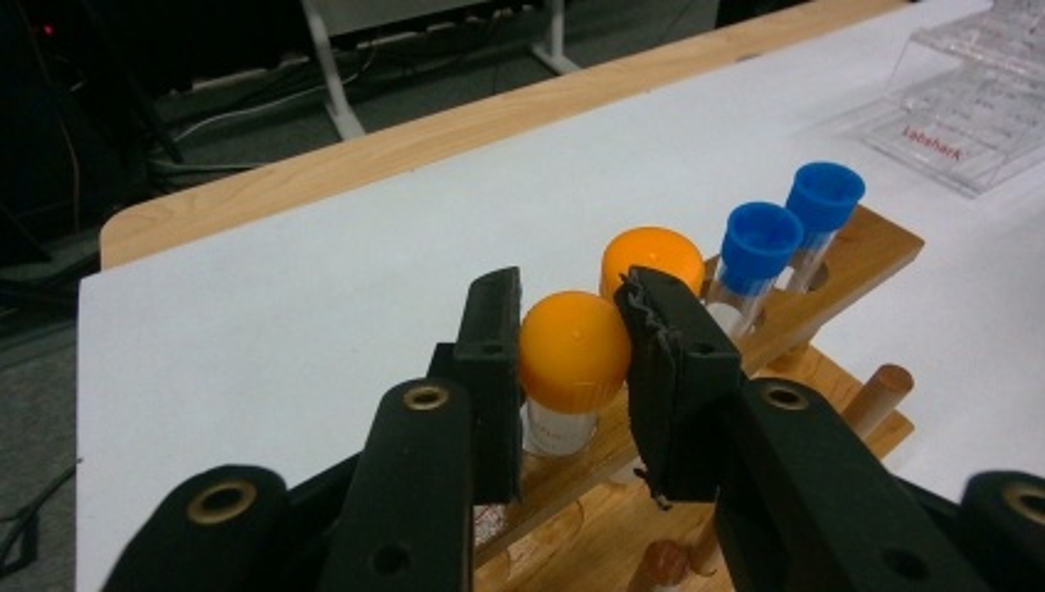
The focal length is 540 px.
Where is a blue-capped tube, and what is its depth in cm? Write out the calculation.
Position in the image: (762, 228)
Edge pixels: (721, 251), (772, 281)
Apparent size = √((772 − 721)² + (281 − 251)²) = 59 px
Physical size ≈ 1.4 cm
Depth = focal length × physical size / apparent size = 540 × 1.4 / 59 = 12.8 cm
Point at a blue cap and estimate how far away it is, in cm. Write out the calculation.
Position in the image: (824, 196)
Edge pixels: (814, 230), (836, 164)
Apparent size = √((836 − 814)² + (230 − 164)²) = 70 px
Physical size ≈ 1.8 cm
Depth = focal length × physical size / apparent size = 540 × 1.8 / 70 = 13.9 cm
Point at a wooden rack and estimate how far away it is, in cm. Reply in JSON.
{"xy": [582, 526], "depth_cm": 17.9}
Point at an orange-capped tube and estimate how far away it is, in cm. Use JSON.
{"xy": [575, 344], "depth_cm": 8.6}
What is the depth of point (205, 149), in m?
1.572
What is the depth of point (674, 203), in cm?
32.6
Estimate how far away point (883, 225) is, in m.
0.177
